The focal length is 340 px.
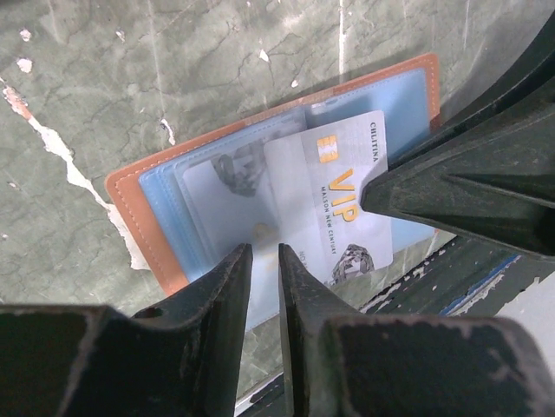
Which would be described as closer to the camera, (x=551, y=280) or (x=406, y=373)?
(x=406, y=373)

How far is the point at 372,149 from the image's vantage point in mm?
152

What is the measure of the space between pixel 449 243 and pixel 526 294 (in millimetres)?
144

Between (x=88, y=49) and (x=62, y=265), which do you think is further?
(x=62, y=265)

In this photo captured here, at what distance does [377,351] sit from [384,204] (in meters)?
0.129

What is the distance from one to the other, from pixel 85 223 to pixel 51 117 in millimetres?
40

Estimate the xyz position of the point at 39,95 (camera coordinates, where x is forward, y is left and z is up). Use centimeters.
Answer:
(11.0, 7.8, 3.8)

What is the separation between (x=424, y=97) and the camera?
164 mm

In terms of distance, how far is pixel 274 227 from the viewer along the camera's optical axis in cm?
15.3

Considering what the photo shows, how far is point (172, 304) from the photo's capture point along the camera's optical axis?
7.9cm

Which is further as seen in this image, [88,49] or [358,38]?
[358,38]

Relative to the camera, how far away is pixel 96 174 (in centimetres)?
12.6

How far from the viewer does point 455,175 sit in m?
0.140

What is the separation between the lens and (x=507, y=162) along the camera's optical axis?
13.2cm

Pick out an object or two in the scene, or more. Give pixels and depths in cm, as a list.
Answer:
- silvery credit card [334, 204]: 15.9 cm

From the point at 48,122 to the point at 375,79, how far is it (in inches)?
5.29

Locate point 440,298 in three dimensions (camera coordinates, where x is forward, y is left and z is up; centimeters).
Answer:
(25.6, -12.5, -6.6)

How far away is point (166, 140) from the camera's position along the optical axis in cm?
13.2
